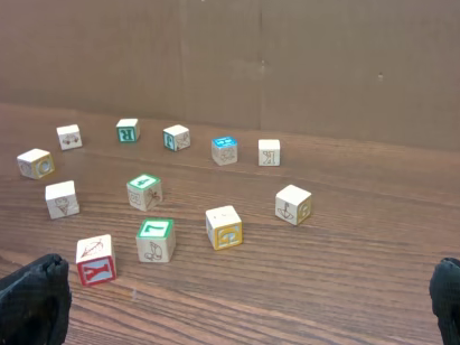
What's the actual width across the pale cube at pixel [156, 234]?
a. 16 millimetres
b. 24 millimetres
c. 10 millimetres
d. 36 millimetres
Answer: d. 36 millimetres
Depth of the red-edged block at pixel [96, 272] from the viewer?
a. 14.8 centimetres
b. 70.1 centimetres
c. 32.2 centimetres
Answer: c. 32.2 centimetres
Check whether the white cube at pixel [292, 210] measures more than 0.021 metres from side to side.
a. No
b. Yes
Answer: b. Yes
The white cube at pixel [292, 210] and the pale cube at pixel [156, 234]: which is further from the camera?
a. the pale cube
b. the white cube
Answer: b. the white cube
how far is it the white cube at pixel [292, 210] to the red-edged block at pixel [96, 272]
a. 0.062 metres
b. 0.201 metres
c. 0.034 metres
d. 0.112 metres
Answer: b. 0.201 metres
